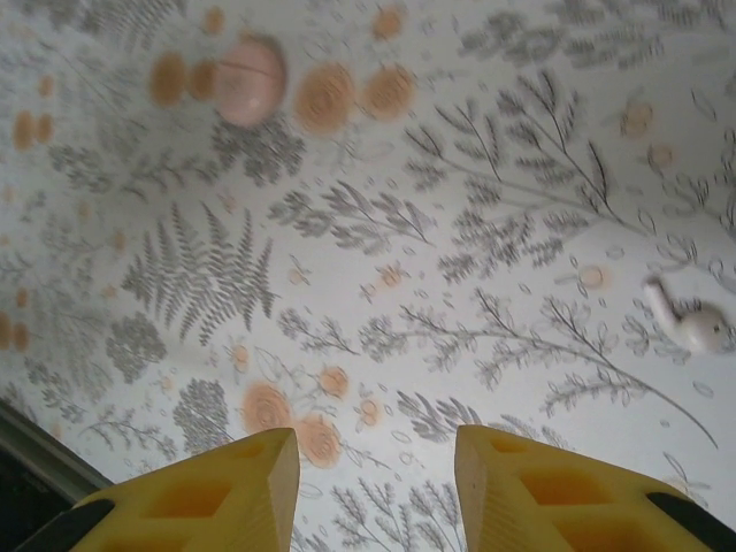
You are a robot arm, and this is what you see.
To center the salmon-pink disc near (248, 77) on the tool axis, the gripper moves 0.07 m to the left and 0.07 m up.
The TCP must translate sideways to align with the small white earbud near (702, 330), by 0.13 m to the right.
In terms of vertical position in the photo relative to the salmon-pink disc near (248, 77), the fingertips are further down.
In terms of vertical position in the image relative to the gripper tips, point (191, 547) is further down.
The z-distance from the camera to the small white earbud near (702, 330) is 0.17 m.
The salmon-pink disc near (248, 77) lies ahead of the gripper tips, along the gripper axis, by 0.22 m.
